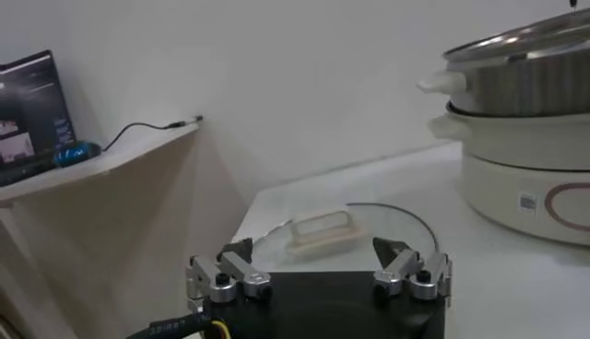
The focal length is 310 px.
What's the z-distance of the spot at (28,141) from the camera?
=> Approximately 75.6 centimetres.
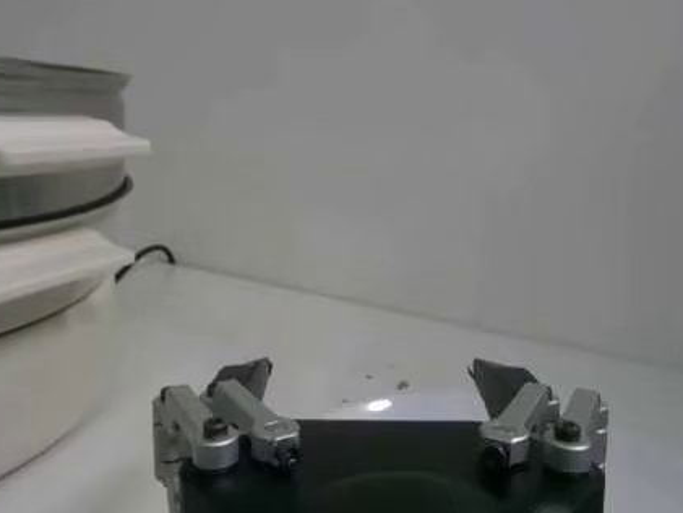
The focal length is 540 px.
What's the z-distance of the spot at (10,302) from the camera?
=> Approximately 26.8 centimetres.
